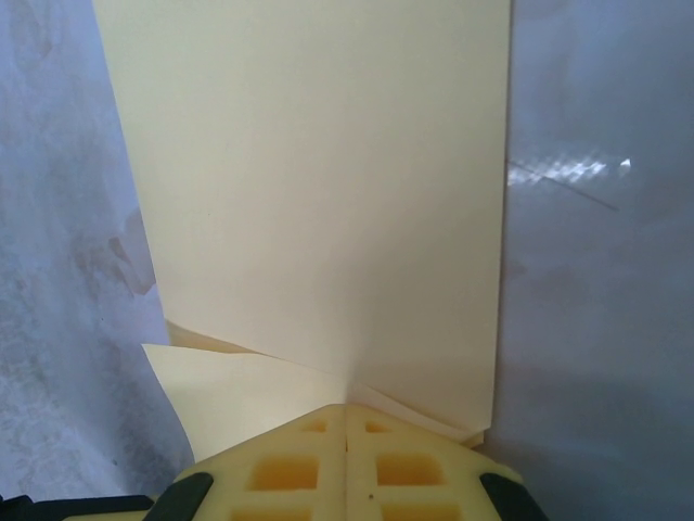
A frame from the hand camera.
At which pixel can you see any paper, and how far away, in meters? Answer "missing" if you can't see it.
x=324, y=185, 0.08 m
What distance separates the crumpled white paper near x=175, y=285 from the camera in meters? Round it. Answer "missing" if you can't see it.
missing
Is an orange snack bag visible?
No.
